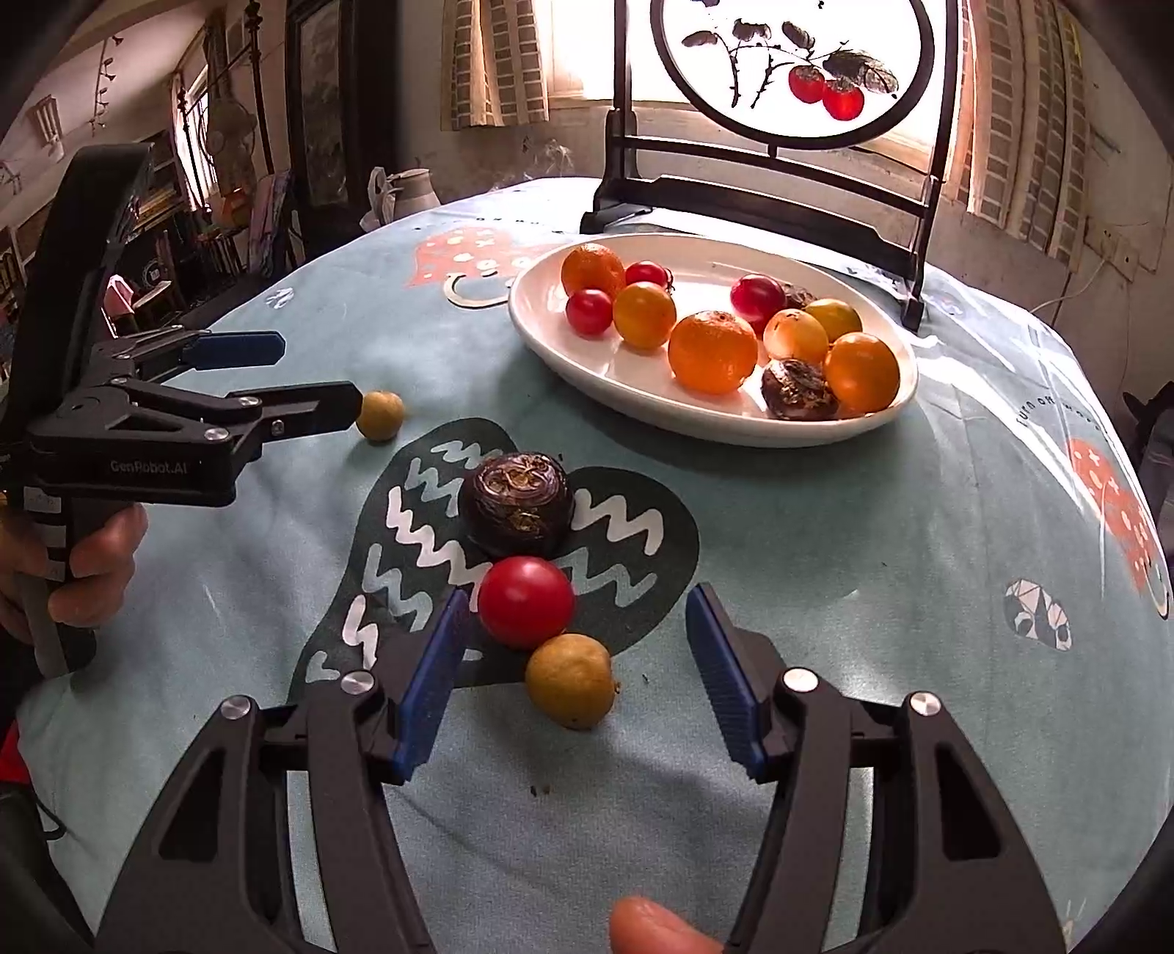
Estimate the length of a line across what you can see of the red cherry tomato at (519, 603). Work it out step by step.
Real size ≈ 3.1 cm
Opposite edges: (483, 625), (567, 577)
Size in the image = √((567 - 483)² + (625 - 577)²) = 97 px
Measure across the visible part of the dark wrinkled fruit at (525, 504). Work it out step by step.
Real size ≈ 4.1 cm
Opposite edges: (459, 503), (571, 505)
Size in the image = √((571 - 459)² + (505 - 503)²) = 112 px
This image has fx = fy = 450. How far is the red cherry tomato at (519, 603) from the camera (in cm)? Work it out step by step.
Distance from the camera = focal length × real size / size in the image = 450 × 3.1 / 97 = 14.4 cm
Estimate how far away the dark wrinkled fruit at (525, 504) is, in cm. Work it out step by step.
Distance from the camera = focal length × real size / size in the image = 450 × 4.1 / 112 = 16.5 cm
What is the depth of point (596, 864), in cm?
9.3
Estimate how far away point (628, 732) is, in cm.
12.3
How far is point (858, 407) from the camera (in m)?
0.178
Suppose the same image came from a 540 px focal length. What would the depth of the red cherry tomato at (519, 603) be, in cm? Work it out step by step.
Distance from the camera = focal length × real size / size in the image = 540 × 3.1 / 97 = 17.3 cm
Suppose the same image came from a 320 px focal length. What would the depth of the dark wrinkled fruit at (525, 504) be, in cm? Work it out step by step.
Distance from the camera = focal length × real size / size in the image = 320 × 4.1 / 112 = 11.7 cm
